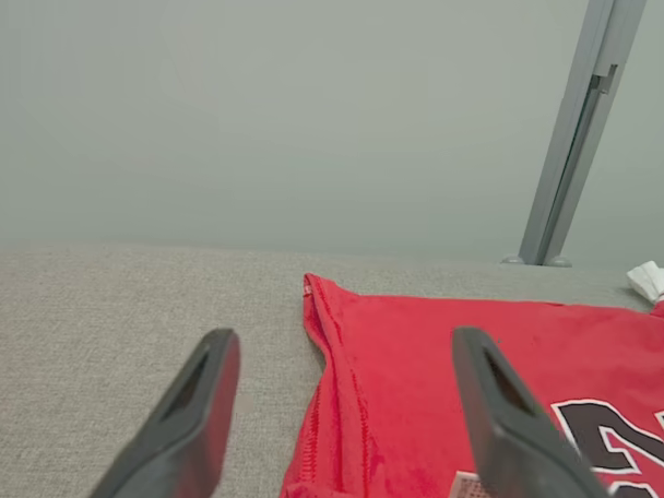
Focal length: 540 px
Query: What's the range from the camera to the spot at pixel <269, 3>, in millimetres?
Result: 624 mm
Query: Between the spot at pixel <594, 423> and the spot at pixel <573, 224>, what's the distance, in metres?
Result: 0.558 m
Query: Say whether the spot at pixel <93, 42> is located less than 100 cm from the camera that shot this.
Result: Yes
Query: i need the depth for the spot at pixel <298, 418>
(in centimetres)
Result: 25.5 cm
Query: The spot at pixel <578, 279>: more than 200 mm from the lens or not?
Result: Yes
